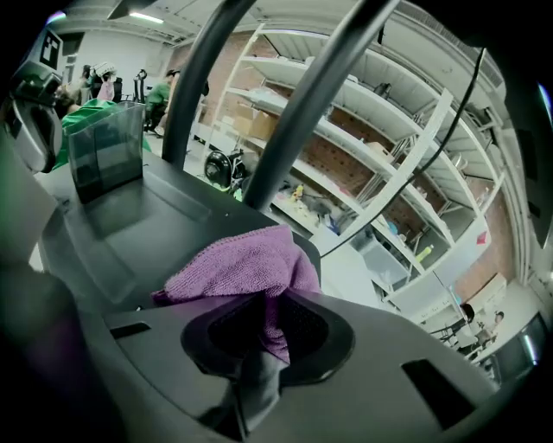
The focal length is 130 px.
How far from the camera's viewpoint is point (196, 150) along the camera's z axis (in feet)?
5.984

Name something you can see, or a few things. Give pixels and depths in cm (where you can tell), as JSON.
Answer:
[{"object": "cloth", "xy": [243, 268], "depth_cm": 9.6}, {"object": "stand", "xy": [130, 224]}]

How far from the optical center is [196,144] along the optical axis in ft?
6.687

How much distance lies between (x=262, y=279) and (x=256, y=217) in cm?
11.8

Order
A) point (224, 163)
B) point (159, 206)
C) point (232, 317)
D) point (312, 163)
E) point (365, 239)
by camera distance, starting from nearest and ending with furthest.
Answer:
point (232, 317)
point (159, 206)
point (224, 163)
point (365, 239)
point (312, 163)

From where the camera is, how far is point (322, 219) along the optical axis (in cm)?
143.6

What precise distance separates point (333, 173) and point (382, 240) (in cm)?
99.6

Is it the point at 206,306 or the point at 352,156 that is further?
the point at 352,156

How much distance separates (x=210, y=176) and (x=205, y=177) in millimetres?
77

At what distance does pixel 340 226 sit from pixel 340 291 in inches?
51.16

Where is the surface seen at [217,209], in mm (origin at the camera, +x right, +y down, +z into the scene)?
(-79, -18, 173)

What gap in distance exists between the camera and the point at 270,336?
9.8 cm

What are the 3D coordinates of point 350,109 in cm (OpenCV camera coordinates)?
(86.1, -128.4, 108.3)

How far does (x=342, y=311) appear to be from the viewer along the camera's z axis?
0.061m

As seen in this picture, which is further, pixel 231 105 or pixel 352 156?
pixel 231 105

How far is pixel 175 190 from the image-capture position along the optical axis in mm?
160

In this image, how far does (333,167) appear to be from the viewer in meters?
1.501

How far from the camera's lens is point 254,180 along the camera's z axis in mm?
195
